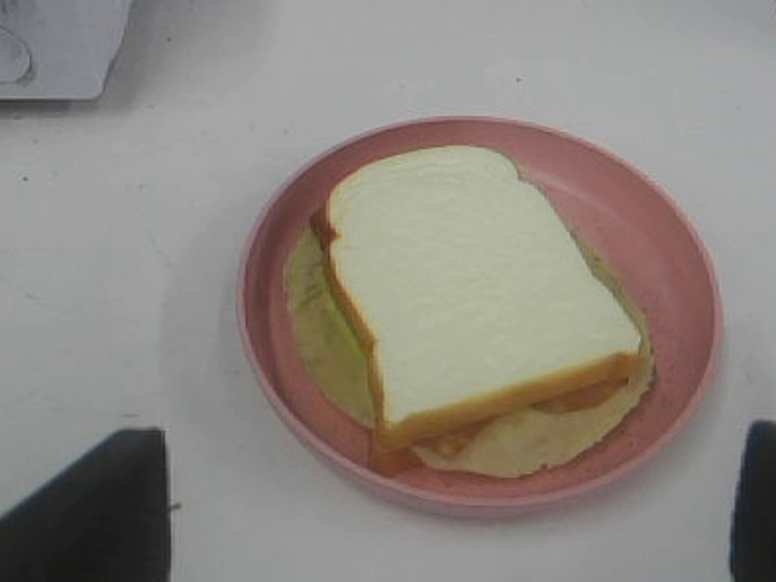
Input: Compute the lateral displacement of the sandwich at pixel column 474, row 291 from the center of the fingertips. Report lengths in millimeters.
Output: Right 14 millimeters.
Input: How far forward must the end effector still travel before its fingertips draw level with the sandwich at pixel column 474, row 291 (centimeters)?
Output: 25.7 centimeters.
